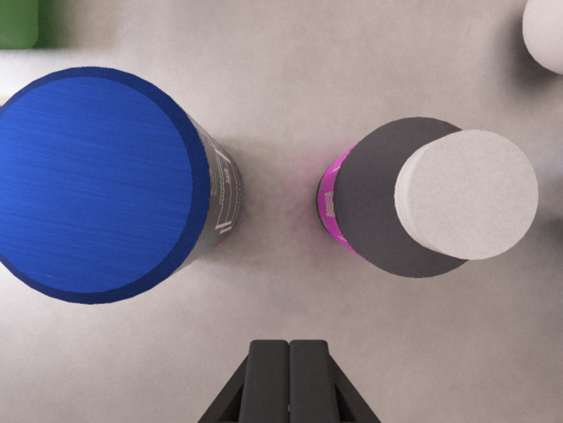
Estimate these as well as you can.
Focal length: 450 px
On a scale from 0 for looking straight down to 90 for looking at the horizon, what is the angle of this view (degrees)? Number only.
1

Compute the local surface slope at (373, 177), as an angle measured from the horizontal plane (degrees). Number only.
64

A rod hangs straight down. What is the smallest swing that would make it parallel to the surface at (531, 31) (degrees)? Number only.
3

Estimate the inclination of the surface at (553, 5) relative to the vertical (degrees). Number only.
27

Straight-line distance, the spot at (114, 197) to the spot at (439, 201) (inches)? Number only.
3

